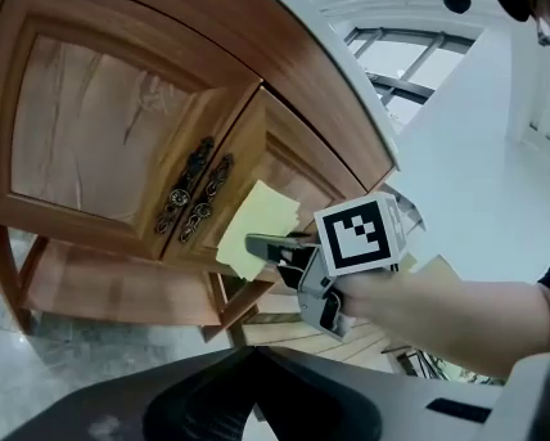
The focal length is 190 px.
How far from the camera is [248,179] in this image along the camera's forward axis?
0.259 meters

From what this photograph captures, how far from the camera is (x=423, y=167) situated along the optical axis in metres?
2.143

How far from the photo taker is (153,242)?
0.242 metres

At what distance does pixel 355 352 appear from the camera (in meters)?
1.025

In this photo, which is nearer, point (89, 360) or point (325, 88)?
point (325, 88)

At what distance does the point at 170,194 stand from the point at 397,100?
13.813 feet

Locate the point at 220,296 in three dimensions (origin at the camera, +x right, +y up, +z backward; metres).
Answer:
(-0.178, -0.249, -0.588)

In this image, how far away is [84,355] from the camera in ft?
0.936

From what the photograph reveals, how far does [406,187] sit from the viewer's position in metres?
2.225

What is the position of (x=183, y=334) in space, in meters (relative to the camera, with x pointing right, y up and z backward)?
(-0.304, -0.379, -0.531)

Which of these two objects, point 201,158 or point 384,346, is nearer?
point 201,158

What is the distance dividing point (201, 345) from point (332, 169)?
65.6 centimetres

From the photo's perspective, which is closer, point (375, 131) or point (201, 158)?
point (201, 158)

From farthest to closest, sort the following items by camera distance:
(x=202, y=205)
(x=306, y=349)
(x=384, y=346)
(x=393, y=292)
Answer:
(x=384, y=346) → (x=306, y=349) → (x=202, y=205) → (x=393, y=292)

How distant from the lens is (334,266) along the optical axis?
0.179 m

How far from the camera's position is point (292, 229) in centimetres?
27.2

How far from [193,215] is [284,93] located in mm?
183

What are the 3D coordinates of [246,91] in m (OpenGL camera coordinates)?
(-0.026, 0.133, -0.186)

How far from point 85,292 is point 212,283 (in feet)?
1.313

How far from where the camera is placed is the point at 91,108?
0.131 meters

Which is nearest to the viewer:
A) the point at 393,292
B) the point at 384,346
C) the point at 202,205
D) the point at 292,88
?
the point at 393,292

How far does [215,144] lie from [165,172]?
0.213ft

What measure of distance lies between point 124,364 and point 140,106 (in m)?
0.608
